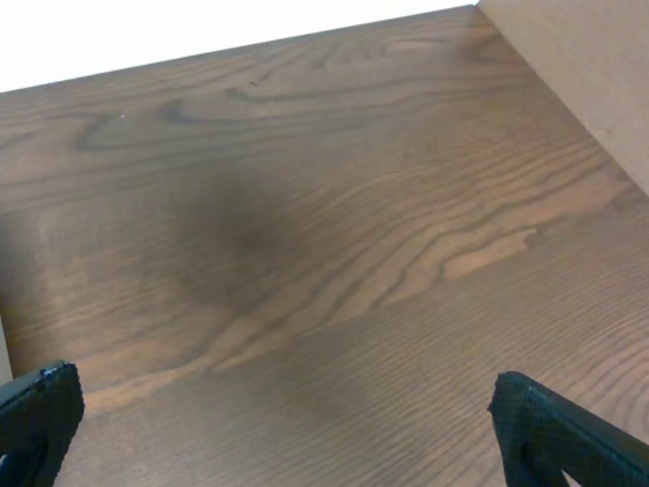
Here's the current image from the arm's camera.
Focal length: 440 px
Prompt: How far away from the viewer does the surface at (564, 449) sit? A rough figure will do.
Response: about 0.08 m

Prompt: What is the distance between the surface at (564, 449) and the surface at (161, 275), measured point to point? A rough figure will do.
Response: about 0.34 m

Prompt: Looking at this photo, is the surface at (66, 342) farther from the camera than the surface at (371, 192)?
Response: no

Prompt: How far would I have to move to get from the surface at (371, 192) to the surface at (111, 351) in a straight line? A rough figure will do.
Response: about 0.28 m

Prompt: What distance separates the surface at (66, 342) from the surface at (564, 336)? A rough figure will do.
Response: about 0.43 m

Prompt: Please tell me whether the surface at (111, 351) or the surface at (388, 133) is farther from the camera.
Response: the surface at (388, 133)

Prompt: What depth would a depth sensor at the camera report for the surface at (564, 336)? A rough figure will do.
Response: about 0.42 m

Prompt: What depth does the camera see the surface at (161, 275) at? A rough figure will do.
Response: about 0.37 m

